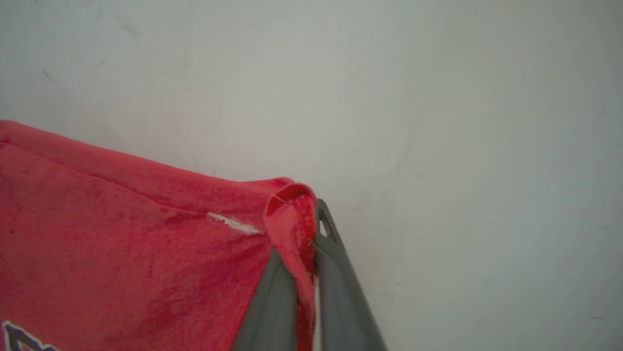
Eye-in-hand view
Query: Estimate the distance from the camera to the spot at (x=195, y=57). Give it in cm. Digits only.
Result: 26.1
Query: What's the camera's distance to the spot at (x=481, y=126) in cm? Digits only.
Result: 29.0
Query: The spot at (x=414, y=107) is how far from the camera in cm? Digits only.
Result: 29.1
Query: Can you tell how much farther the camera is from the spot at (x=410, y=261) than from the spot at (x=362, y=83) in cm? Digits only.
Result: 5.3
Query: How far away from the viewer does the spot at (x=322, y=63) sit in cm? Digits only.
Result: 27.2
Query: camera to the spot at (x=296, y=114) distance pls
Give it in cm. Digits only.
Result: 28.8
